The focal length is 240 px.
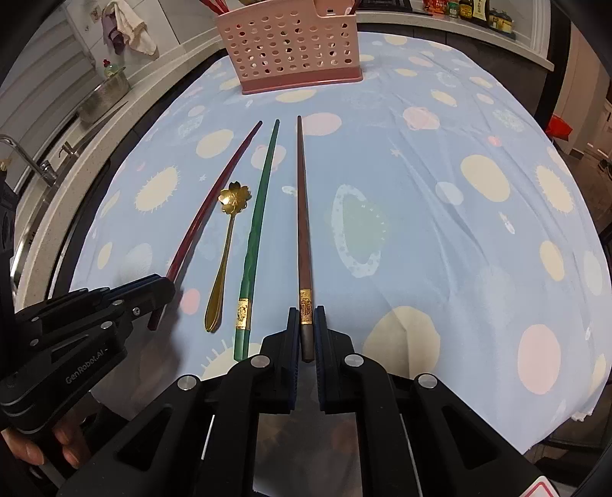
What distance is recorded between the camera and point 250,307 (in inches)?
5.66

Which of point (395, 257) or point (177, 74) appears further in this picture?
point (177, 74)

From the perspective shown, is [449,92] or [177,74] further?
[177,74]

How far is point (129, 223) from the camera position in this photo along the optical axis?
21.3 centimetres

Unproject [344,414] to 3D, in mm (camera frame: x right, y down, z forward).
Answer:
(20, 84, 106)

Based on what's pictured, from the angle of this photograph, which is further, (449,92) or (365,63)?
(365,63)

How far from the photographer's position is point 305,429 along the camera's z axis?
10.5 cm

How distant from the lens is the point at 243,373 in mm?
67

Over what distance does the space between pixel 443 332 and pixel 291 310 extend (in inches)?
3.43

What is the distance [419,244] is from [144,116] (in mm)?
580

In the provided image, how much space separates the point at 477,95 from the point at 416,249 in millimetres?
297

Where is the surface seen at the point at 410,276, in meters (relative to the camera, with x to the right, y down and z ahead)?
(0.062, 0.012, 0.134)

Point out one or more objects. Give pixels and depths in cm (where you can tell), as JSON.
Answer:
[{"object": "towel", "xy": [129, 28]}, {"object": "faucet", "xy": [27, 156]}, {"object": "brown chopstick", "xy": [303, 213], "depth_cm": 16.7}]

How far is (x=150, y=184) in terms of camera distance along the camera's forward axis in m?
0.234

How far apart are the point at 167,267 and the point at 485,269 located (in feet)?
0.780

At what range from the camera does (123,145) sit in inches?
13.11

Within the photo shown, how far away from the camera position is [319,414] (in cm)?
10.8

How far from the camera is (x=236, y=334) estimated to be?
0.448 feet
